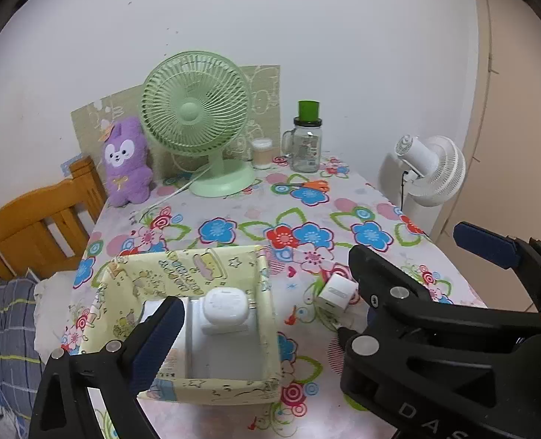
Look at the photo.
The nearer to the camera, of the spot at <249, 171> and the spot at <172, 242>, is the spot at <172, 242>.
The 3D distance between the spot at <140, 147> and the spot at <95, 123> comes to 182 millimetres.
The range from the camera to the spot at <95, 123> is 447 millimetres.
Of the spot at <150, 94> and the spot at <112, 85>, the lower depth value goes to the spot at <150, 94>.
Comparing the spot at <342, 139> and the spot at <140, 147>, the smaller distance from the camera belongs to the spot at <140, 147>.
